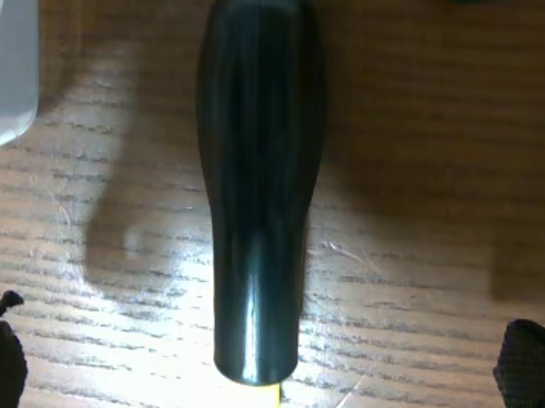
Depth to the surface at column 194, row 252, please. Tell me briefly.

It's 4.5 inches away.

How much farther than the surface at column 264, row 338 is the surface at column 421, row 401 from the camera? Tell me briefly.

0.9 inches behind.

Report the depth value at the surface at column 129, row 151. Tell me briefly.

The surface at column 129, row 151 sits about 4.2 inches away.

